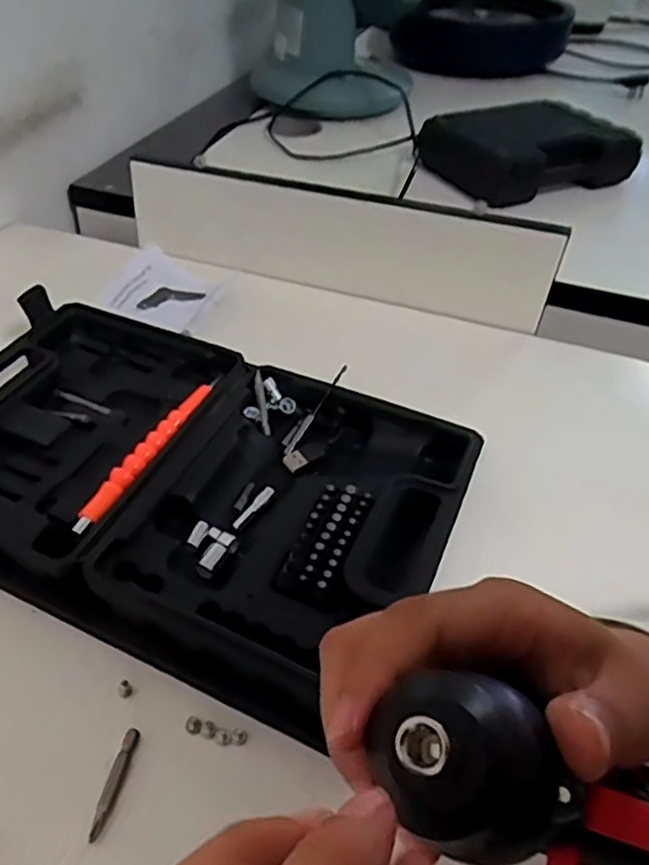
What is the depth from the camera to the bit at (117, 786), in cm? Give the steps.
Opposite edges: (135, 727), (91, 845)
Actual size parallel to the image plane ≈ 5.7 cm
Size in the image = √((135 - 91)² + (845 - 727)²) = 126 px
Focal length ≈ 670 px
Distance = focal length · actual size / size in the image = 670 · 5.7 / 126 = 30.3 cm
